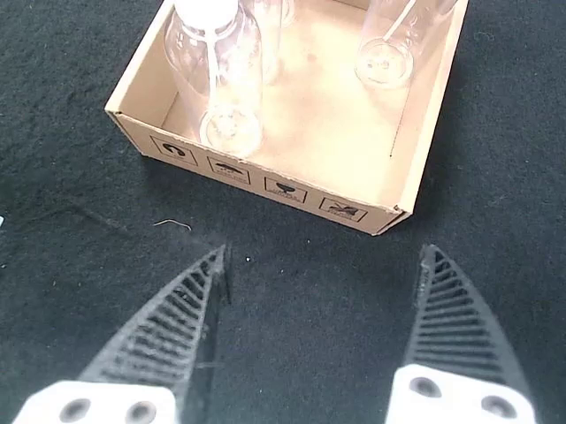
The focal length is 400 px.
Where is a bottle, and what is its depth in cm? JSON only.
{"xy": [213, 39], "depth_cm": 16.5}
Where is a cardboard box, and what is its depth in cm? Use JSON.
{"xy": [340, 156], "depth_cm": 25.1}
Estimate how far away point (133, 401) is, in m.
0.07
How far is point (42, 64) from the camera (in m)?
0.27
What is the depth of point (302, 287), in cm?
22.8
